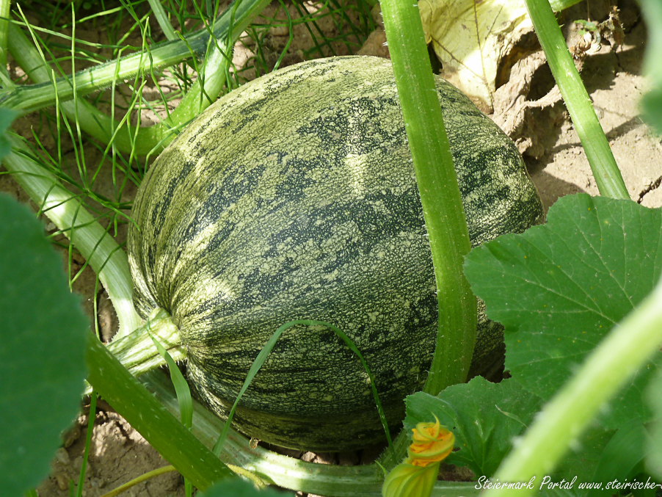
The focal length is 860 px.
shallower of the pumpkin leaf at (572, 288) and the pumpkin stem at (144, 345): The pumpkin leaf
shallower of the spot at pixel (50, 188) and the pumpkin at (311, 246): The pumpkin at (311, 246)
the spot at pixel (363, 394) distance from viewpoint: 53 centimetres
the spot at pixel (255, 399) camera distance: 54 centimetres
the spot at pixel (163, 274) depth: 56 centimetres
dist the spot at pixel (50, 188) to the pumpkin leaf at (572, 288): 41 centimetres
